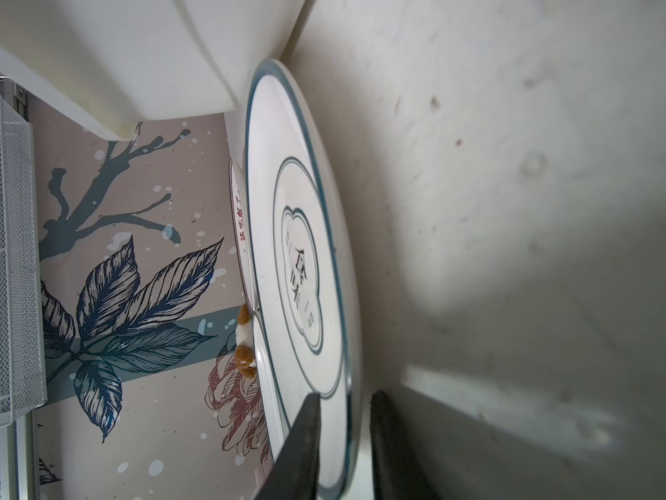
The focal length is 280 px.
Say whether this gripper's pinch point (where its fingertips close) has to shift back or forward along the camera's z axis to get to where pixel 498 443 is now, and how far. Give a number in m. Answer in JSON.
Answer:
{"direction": "back", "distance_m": 0.042}

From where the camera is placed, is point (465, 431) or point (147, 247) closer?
point (465, 431)

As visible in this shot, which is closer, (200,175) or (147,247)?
(147,247)

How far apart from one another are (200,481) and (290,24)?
69.1cm

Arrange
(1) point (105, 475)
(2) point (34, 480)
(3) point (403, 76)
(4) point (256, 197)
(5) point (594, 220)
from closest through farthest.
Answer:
(5) point (594, 220) < (3) point (403, 76) < (4) point (256, 197) < (2) point (34, 480) < (1) point (105, 475)

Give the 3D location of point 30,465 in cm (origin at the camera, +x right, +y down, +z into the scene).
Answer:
(-45.7, 30.5, 45.1)

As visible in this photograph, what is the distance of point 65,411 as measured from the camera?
1.637 ft

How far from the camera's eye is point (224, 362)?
23.05 inches

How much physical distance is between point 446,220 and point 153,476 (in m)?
0.694

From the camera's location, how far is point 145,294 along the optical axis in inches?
22.07

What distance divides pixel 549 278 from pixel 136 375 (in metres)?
0.668

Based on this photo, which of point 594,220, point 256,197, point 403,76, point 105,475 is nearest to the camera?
point 594,220

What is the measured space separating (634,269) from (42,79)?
0.152m

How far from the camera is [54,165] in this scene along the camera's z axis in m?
0.545

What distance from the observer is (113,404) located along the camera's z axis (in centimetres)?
52.0

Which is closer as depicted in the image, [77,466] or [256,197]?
[256,197]

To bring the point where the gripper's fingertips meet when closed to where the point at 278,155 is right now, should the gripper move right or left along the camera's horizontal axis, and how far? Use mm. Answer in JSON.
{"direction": "left", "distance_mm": 31}

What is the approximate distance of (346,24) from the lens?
8.1cm

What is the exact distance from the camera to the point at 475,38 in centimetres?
4.4

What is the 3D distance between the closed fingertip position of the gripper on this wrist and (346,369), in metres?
0.033

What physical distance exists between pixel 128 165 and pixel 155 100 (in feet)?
1.867

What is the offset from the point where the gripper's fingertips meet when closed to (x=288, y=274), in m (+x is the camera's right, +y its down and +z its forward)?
(-0.031, -0.035, 0.080)

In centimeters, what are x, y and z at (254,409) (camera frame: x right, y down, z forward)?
(-16.0, 30.7, 58.9)

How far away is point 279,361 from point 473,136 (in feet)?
0.650

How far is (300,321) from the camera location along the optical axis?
0.164 m

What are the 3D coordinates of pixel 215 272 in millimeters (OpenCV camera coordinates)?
(-246, 44, 606)

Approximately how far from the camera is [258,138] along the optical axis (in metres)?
0.159
